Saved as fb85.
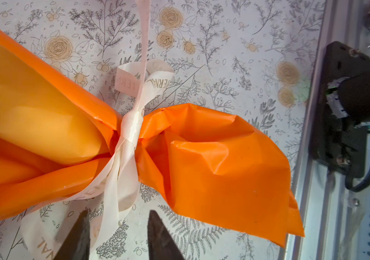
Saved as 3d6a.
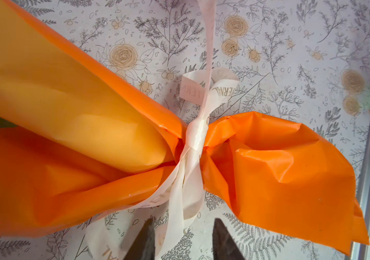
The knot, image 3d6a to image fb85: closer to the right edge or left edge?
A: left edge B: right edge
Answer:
A
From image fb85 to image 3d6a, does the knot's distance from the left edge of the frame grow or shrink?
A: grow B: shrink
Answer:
A
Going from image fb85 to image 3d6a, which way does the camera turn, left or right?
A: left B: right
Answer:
A
